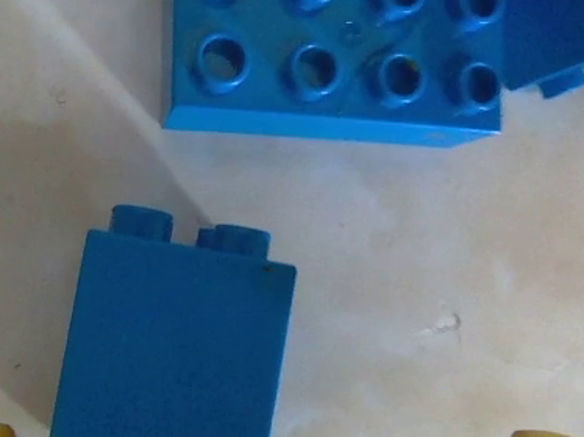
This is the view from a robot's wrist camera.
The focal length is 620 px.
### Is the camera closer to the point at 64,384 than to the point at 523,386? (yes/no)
Yes

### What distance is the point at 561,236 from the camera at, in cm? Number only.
14.7

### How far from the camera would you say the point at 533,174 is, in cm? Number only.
14.5

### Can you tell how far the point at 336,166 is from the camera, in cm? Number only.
13.1

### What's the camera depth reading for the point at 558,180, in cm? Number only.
14.7

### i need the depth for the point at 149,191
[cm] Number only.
11.9

